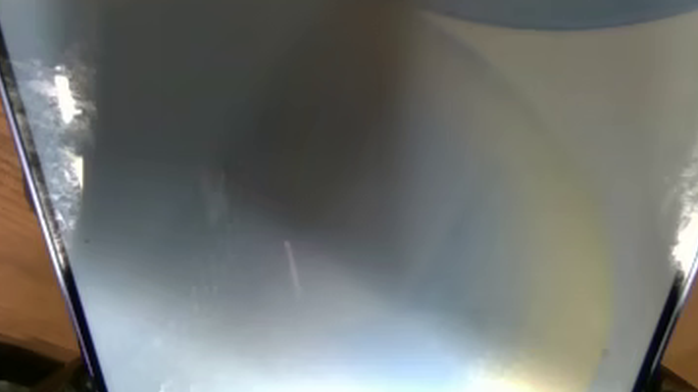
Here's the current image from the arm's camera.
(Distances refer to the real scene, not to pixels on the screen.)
What's the length of the vector from the point at (442, 126) to the point at (624, 132)?
I get 0.8 inches.

Please compute the straight-line distance between the point at (542, 359) and the point at (622, 147).
Estimated: 1.3 inches.

The point at (116, 161) — depth?
Approximately 2.8 inches.

Estimate the true distance between the point at (93, 32) and the point at (299, 277).
1.4 inches

